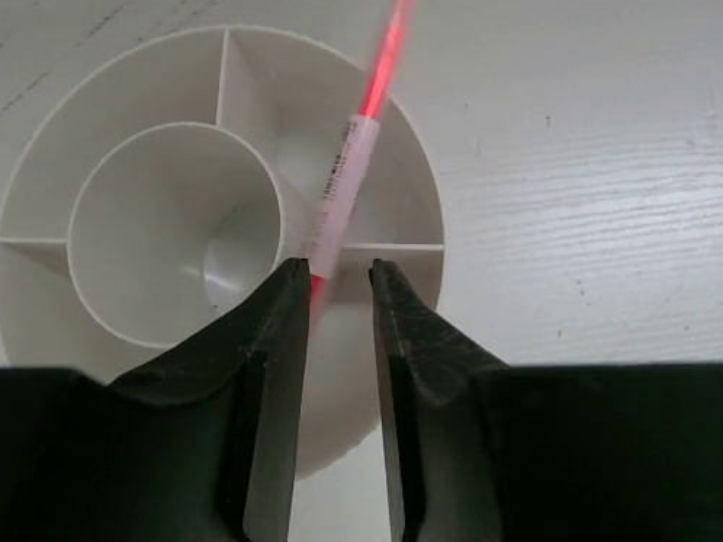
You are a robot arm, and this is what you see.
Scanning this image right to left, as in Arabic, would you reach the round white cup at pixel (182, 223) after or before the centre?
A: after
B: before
A

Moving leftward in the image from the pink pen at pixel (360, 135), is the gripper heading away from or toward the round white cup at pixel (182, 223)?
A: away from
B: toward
B

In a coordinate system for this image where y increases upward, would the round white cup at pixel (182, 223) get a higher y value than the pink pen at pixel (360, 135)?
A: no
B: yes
A

